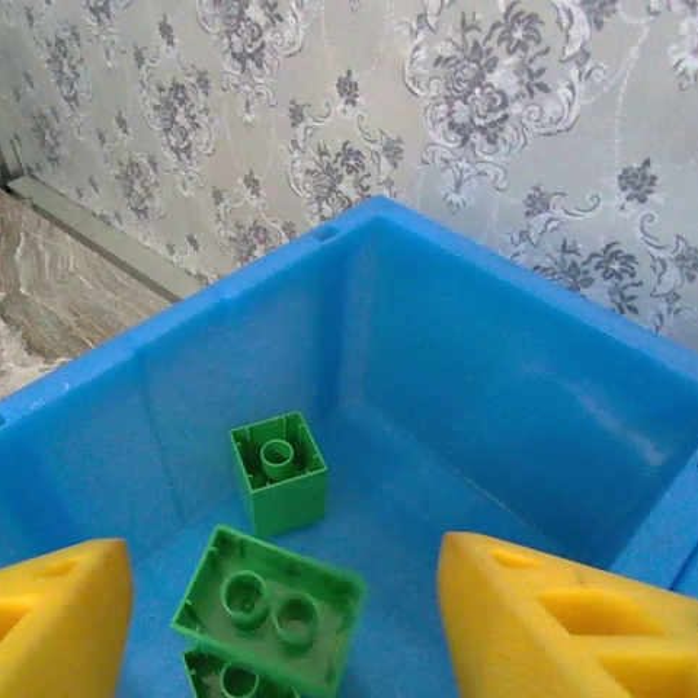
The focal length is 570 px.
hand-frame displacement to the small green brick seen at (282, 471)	right: 1 mm, down: 70 mm and forward: 116 mm
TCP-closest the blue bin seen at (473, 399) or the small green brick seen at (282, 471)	the small green brick
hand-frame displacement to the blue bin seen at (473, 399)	right: 80 mm, down: 48 mm and forward: 136 mm
